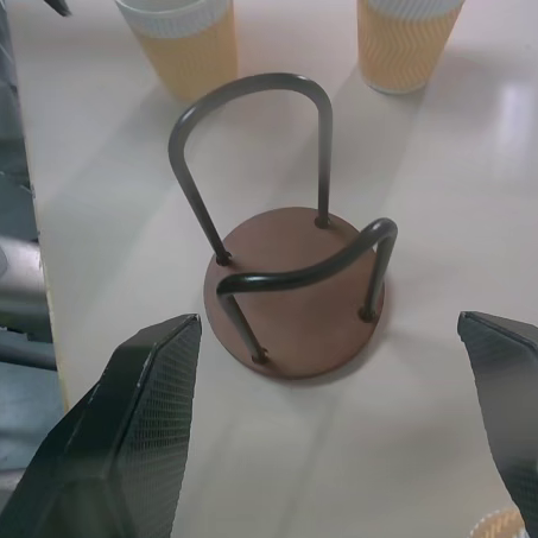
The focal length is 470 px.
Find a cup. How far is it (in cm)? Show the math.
Location: (404, 35)
Edge pixels: (359, 46), (443, 46)
Span in the image = 443 - 359 = 84 px
Real span ≈ 5.3 cm
Distance from the camera = focal length * real span / span in the image = 470 * 5.3 / 84 = 29.7 cm
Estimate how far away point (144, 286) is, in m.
0.287
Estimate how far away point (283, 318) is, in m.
0.261
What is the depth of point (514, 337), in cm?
8.1
